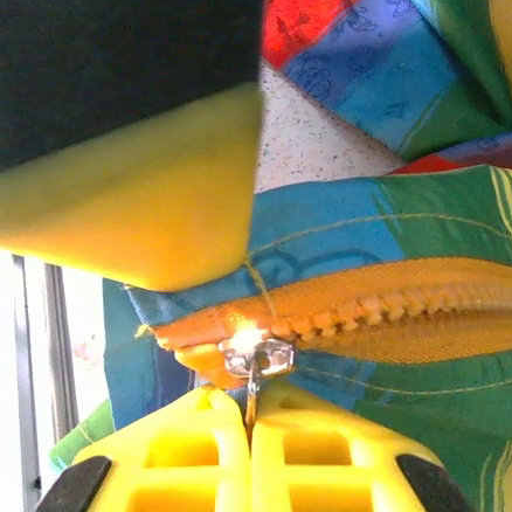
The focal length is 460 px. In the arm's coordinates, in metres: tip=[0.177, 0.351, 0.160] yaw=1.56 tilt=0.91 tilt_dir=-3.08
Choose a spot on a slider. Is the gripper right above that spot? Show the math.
Slider: at (257, 359)
Going straight down, the gripper lands at: (251, 406)
Offset right in the image ~ 0.003 m
Offset up in the image ~ 0.005 m
Image right, in the arm's axes = (cos(yaw), sin(yaw)) = (cos(1.56), sin(1.56)) = (0.011, 1.000)
Image up, in the arm's axes = (-sin(yaw), cos(yaw)) = (-1.000, 0.011)
Move = offset right * image right + offset up * image up = 0.003 * (0.011, 1.000) + 0.005 * (-1.000, 0.011) = (-0.005, 0.003) m
Goal = tip + move = (0.177, 0.351) + (-0.005, 0.003) = (0.172, 0.354) m
Length of the move = sqrt((-0.005)**2 + 0.003**2) = 0.006 m
Lined up (within 0.02 m)? 0.006 < 0.02, so yes
